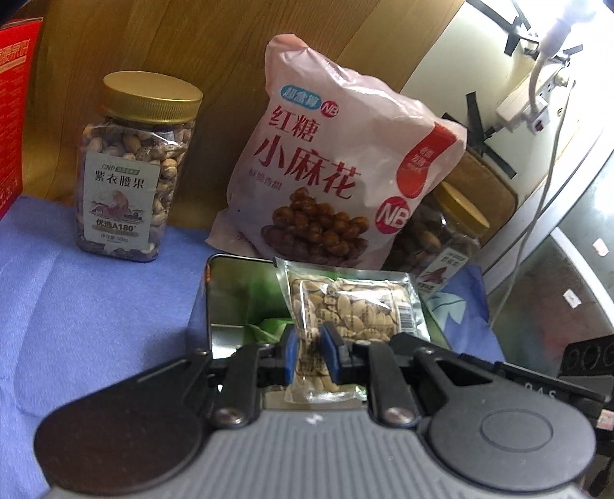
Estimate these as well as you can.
* **the blue cloth at (96, 307) depth from viewpoint:** 17.5 centimetres
* **sensor-to-gold-lidded cashew jar at (130, 172) distance:** 17.0 centimetres
* **the spot at pixel (199, 216) or the open metal tin at (226, 291) farther away:** the spot at pixel (199, 216)
